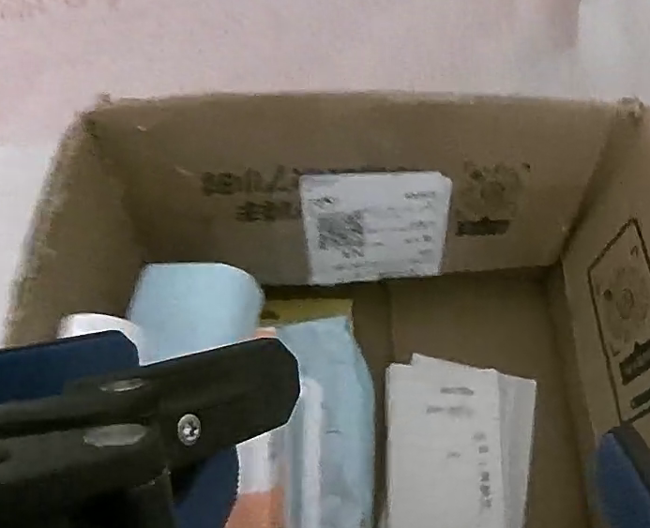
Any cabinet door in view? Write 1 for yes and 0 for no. 0
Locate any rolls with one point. <195, 303>
